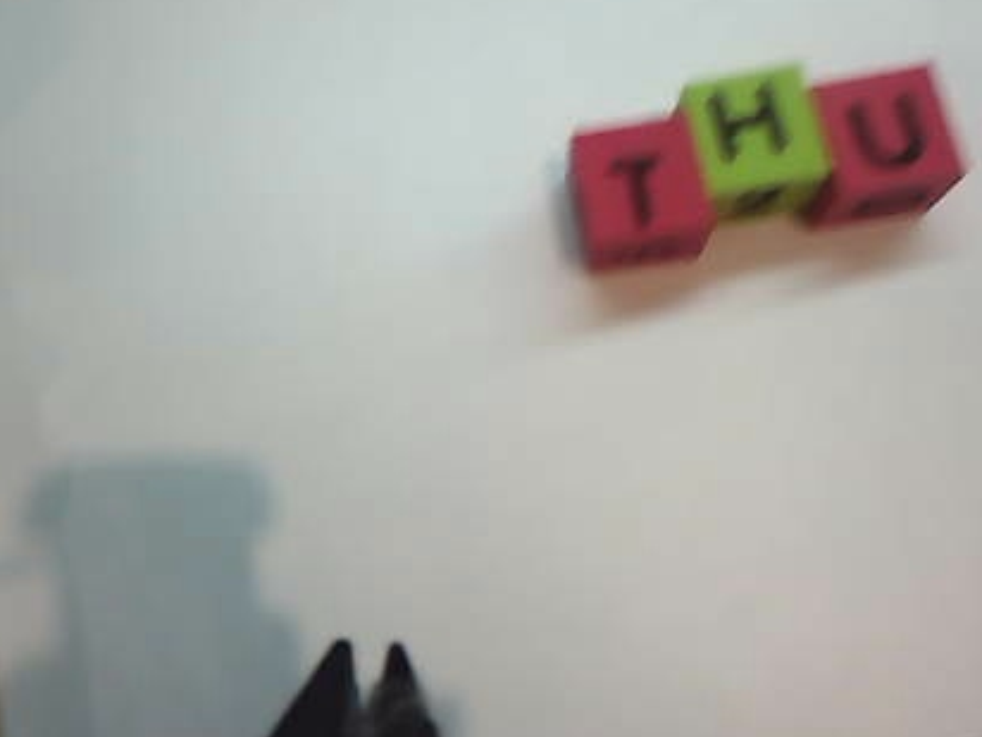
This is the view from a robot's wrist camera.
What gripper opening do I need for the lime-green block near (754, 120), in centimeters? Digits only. 4.9
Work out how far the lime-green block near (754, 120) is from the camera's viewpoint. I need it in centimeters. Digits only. 44.2
